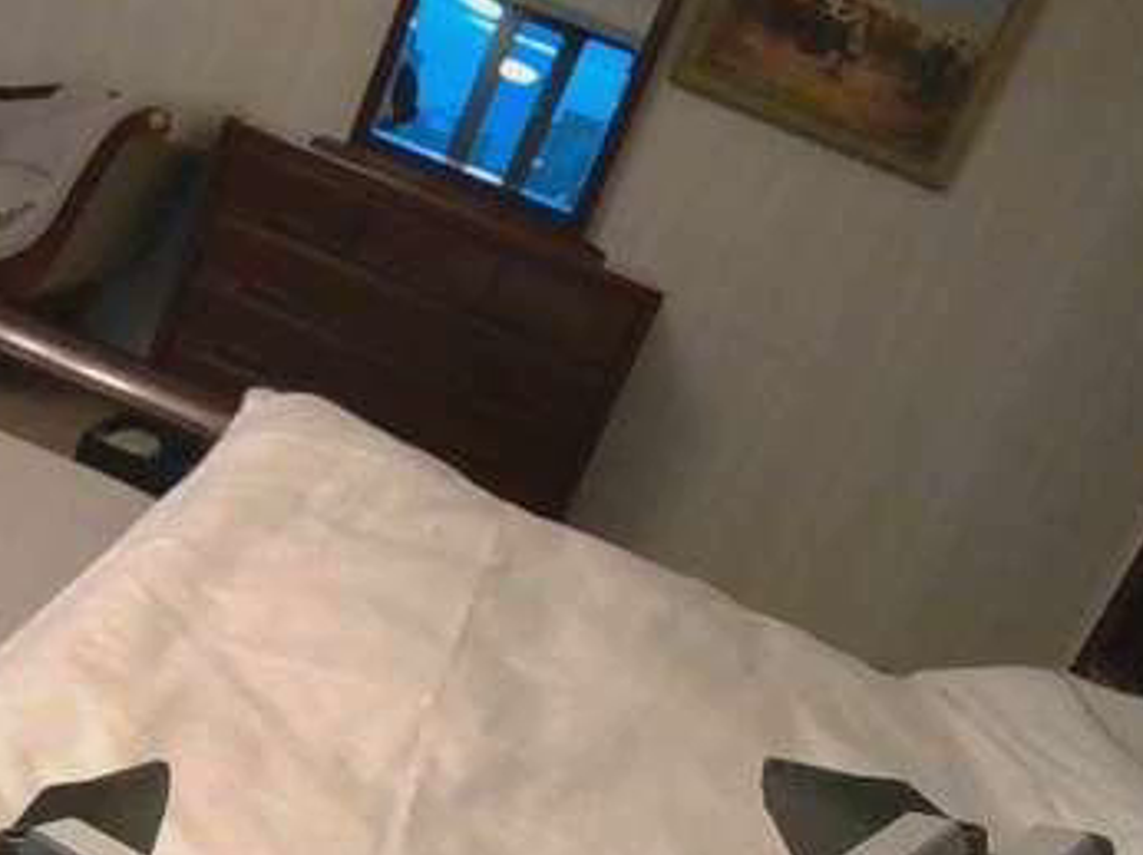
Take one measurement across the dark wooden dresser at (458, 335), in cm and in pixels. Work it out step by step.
True span ≈ 110.7 cm
Opposite edges: (199, 239), (617, 395)
Span in pixels = √((617 - 199)² + (395 - 239)²) = 446 px
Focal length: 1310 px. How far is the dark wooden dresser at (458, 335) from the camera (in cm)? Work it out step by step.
Distance from the camera = focal length · true span / span in pixels = 1310 · 110.7 / 446 = 325.2 cm
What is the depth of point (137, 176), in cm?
317.4
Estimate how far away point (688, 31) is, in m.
3.473
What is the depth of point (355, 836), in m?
0.830
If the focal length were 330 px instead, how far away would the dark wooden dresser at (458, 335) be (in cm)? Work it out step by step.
Distance from the camera = focal length · true span / span in pixels = 330 · 110.7 / 446 = 81.9 cm
